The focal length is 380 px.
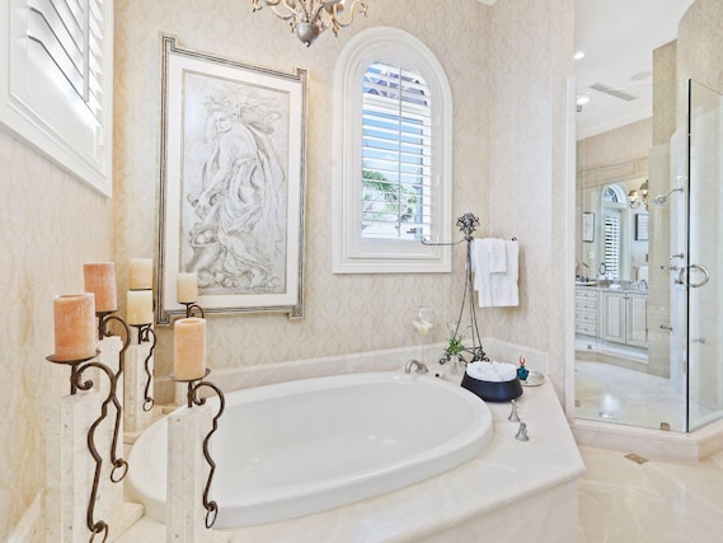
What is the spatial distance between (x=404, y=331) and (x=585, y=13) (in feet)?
9.33

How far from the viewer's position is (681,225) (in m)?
2.55

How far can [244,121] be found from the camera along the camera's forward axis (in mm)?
2082

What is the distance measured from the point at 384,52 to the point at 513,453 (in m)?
2.38

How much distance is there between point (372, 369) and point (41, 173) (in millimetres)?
1905

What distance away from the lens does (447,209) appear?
2658mm

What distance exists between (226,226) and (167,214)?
0.28 m

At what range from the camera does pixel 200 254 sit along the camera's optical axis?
78.9 inches

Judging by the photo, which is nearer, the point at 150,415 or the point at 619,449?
the point at 150,415

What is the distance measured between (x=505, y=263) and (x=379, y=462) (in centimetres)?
146

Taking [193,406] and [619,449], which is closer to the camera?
[193,406]

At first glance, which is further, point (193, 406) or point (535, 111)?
point (535, 111)

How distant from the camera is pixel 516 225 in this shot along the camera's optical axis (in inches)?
104

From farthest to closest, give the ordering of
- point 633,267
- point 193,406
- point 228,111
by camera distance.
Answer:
point 633,267 > point 228,111 > point 193,406

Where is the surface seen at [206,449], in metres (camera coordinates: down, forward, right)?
(0.42, 0.92, -0.36)

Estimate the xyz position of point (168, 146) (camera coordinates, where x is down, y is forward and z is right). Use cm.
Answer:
(-62, 193, -95)

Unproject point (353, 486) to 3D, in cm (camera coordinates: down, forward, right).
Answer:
(64, 113, -2)

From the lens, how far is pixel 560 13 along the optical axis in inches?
91.5

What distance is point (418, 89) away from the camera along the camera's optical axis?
2.58 metres

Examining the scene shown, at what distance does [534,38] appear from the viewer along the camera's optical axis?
2.49 meters

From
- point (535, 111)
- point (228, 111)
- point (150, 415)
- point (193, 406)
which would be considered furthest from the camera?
point (535, 111)

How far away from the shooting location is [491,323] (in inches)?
112

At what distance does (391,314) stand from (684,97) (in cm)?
257
